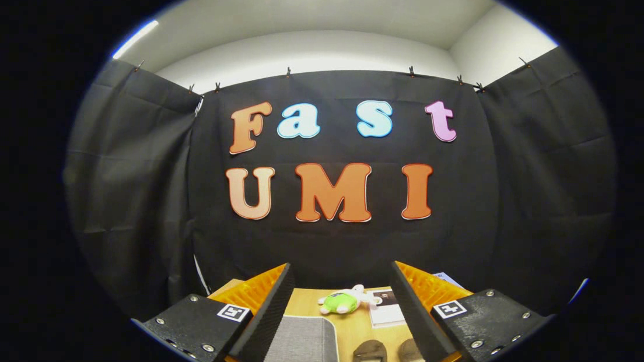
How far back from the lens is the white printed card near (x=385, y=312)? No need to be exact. 50 cm.
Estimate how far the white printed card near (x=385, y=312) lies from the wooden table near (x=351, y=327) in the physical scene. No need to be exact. 14 cm.
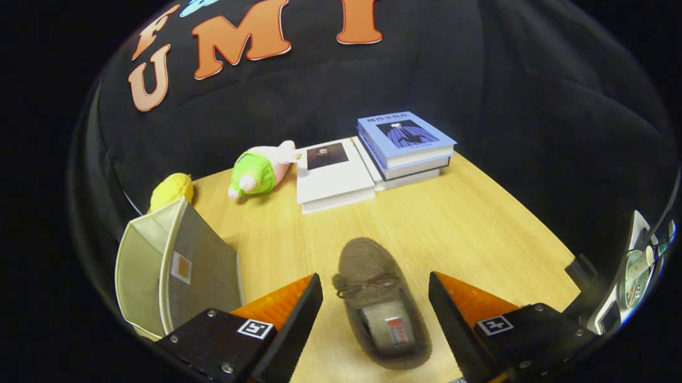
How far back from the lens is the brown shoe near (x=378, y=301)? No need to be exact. 20 cm.
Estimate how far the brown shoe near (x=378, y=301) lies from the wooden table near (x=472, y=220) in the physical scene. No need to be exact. 27 cm.
